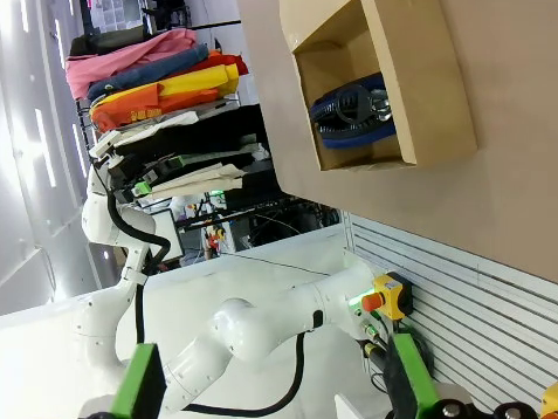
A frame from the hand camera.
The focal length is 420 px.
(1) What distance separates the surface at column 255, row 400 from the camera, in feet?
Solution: about 7.0 feet
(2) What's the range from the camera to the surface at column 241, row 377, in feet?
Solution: about 6.8 feet
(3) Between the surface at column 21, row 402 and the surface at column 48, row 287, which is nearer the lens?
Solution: the surface at column 21, row 402
